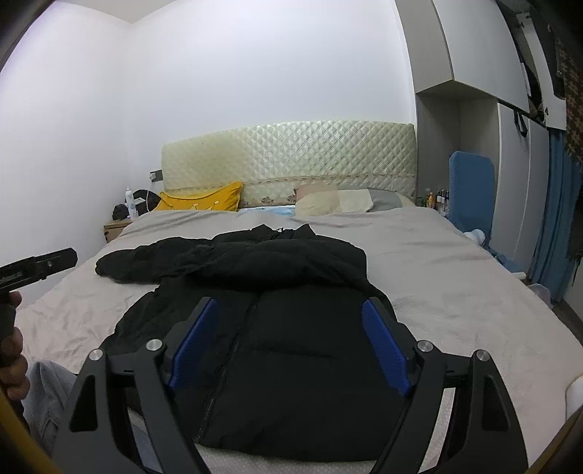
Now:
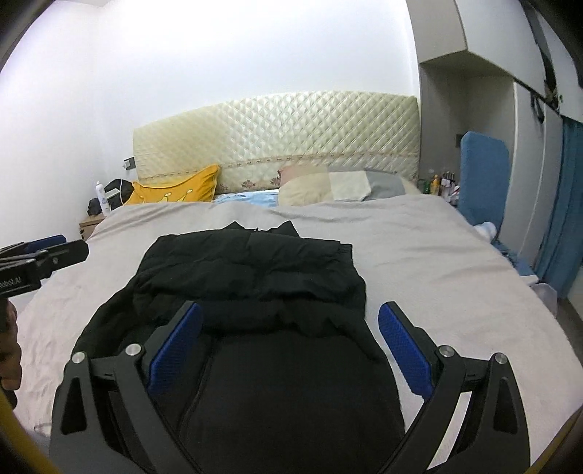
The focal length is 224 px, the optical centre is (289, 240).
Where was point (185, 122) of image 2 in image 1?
[212, 142]
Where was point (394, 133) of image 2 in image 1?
[394, 157]
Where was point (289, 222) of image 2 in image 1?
[306, 225]
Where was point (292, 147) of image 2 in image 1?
[306, 169]
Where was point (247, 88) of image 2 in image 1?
[269, 115]
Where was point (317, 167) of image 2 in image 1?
[328, 186]
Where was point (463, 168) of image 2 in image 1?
[452, 183]
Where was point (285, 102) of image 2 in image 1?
[301, 129]
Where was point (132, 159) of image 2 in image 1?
[159, 172]
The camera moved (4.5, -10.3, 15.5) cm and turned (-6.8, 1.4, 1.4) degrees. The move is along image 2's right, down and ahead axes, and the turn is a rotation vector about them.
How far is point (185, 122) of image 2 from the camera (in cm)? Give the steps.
Match in image 1: (212, 142)
Lens distortion: too large to triangulate
Depth ~ 105.2 cm
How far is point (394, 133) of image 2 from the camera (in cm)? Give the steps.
Match in image 1: (394, 157)
Lens distortion: too large to triangulate
Depth ~ 100.1 cm
